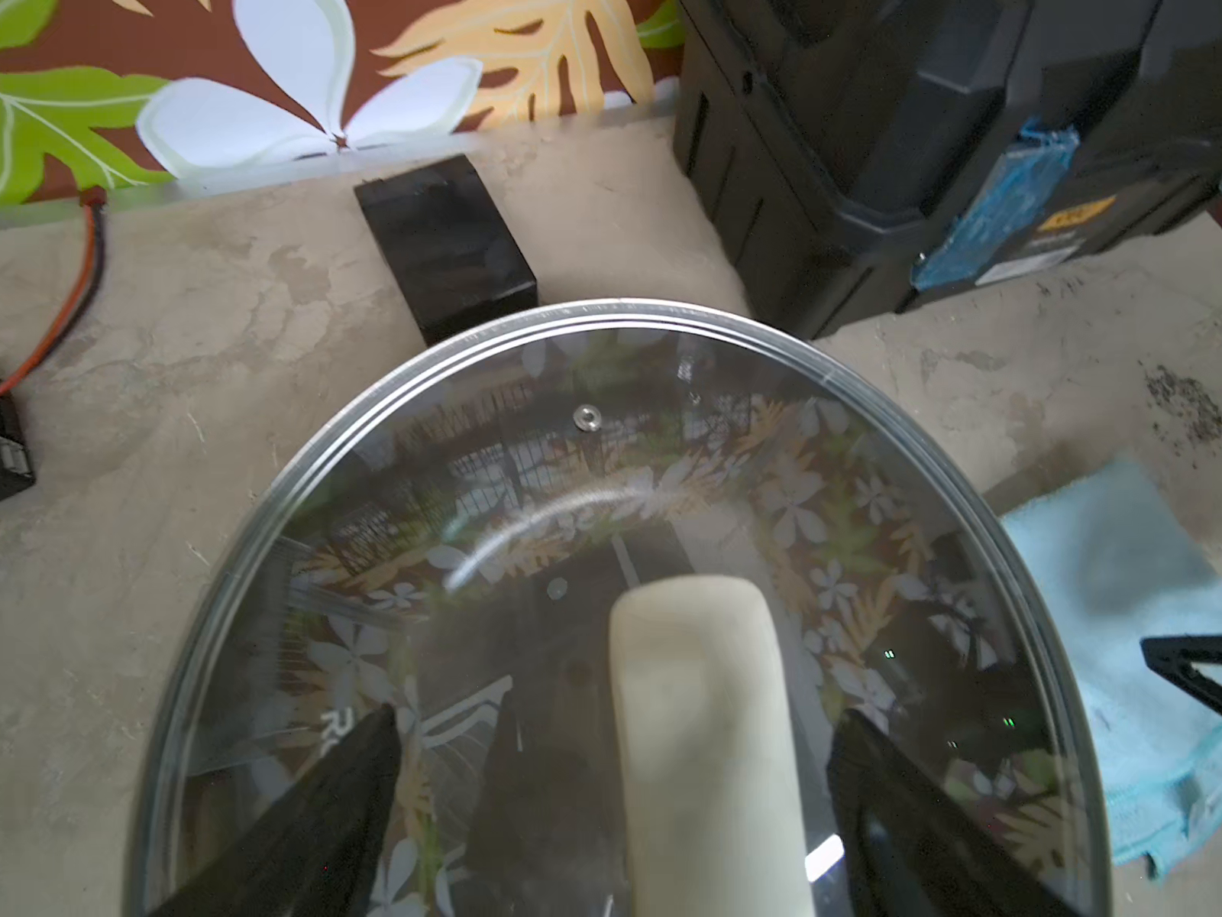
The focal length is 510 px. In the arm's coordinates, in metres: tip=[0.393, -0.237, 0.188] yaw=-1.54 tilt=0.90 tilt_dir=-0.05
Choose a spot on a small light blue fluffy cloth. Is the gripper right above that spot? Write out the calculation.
Small light blue fluffy cloth: pixel (1126, 581)
Going straight down, the gripper lands at: (611, 734)
Gap right in the image ≈ 0.303 m
Gap up in the image ≈ 0.063 m
Image right, in the arm's axes = (cos(yaw), sin(yaw)) = (cos(-1.54), sin(-1.54)) = (0.031, -1.000)
Image up, in the arm's axes = (-sin(yaw), cos(yaw)) = (1.000, 0.031)
Move = gap right · image right + gap up · image up = 0.303 · (0.031, -1.000) + 0.063 · (1.000, 0.031) = (0.072, -0.301) m
Target = tip + move = (0.393, -0.237) + (0.072, -0.301) = (0.465, -0.538) m
Length of the move = √(0.072² + (-0.301)²) = 0.309 m
Lined up (within 0.02 m)? 0.309 ≥ 0.02, so no
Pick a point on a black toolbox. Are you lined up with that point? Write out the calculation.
Black toolbox: pixel (857, 109)
Going straight down, the gripper lands at: (611, 734)
Gap right in the image ≈ 0.105 m
Gap up in the image ≈ 0.220 m
Image right, in the arm's axes = (cos(yaw), sin(yaw)) = (cos(-1.54), sin(-1.54)) = (0.031, -1.000)
Image up, in the arm's axes = (-sin(yaw), cos(yaw)) = (1.000, 0.031)
Move = gap right · image right + gap up · image up = 0.105 · (0.031, -1.000) + 0.220 · (1.000, 0.031) = (0.223, -0.098) m
Target = tip + move = (0.393, -0.237) + (0.223, -0.098) = (0.616, -0.335) m
Length of the move = √(0.223² + (-0.098)²) = 0.244 m
Lined up (within 0.02 m)? 0.244 ≥ 0.02, so no
